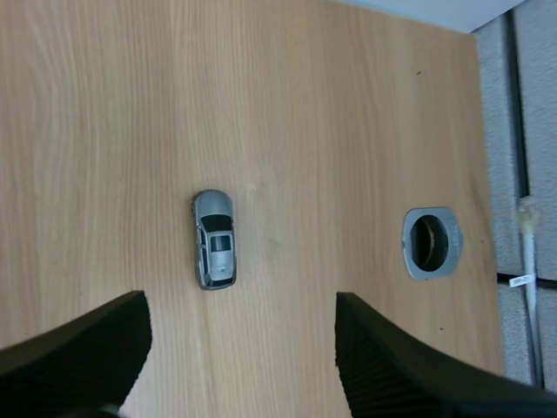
range to pixel 258,345: 25.5 centimetres
distance to pixel 231,27 minus distance to the car @ 214,238: 3.5 centimetres
pixel 386,350 observed depth: 7.4 centimetres
pixel 222,212 → pixel 231,27 length: 14.6 centimetres
farther one between pixel 339,43 and pixel 55,388: pixel 339,43
Euclidean distance the car @ 214,238 to pixel 258,345: 9.4 centimetres
pixel 386,350 to pixel 55,388 straight line: 7.1 centimetres
distance to pixel 514,132 minus distance to pixel 222,212: 12.3 centimetres
